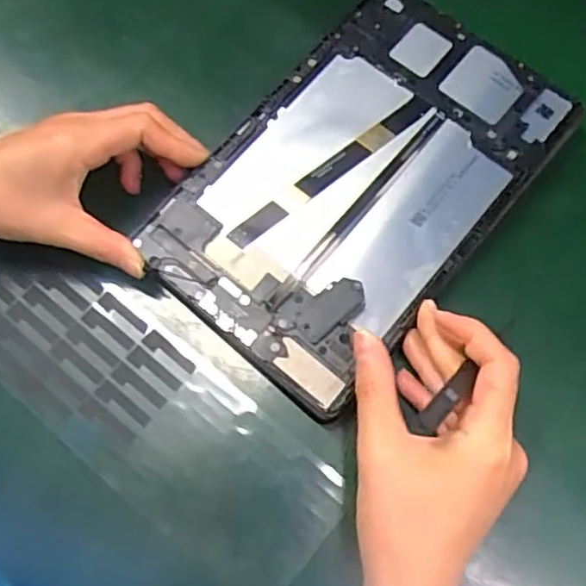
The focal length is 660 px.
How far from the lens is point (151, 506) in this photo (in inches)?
14.39

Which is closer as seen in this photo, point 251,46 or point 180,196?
point 180,196

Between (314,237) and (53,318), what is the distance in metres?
0.161

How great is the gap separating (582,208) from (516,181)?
0.171ft

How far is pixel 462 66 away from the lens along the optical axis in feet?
1.314

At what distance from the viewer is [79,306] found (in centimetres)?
39.2

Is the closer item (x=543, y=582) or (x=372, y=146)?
(x=543, y=582)

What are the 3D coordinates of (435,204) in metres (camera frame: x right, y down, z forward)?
(0.082, -0.051, 0.378)

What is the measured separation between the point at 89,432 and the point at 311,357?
13.2cm

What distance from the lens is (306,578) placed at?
34.9 cm

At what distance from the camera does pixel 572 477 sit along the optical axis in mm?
361

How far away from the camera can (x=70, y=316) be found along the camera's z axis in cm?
39.2

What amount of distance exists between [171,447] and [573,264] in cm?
25.7

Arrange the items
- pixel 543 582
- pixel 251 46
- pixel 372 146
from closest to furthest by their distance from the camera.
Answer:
pixel 543 582, pixel 372 146, pixel 251 46

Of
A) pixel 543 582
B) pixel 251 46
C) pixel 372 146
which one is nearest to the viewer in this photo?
pixel 543 582

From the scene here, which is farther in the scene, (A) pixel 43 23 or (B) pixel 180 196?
(A) pixel 43 23

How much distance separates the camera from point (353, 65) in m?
0.410

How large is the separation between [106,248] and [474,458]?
8.77 inches

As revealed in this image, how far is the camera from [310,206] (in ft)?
1.245

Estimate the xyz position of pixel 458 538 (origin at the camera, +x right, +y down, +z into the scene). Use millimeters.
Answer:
(72, 106, 291)

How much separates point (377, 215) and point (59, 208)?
0.585ft

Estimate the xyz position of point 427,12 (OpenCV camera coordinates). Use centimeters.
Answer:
(8.7, -18.1, 41.7)

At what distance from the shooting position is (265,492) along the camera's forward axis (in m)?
0.363
